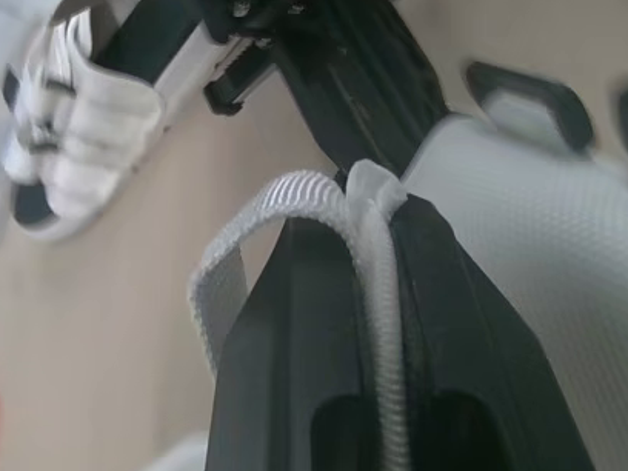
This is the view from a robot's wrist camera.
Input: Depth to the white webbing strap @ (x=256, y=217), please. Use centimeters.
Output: I'd say 8.1 centimeters.
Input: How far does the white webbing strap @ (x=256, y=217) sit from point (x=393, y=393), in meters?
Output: roughly 0.030 meters
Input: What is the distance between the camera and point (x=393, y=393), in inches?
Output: Approximately 2.5 inches.
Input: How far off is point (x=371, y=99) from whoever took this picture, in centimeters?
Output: It's about 15.5 centimeters away.
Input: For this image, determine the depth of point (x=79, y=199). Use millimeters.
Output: That's 350 millimeters.
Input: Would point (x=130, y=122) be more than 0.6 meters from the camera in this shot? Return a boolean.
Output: false
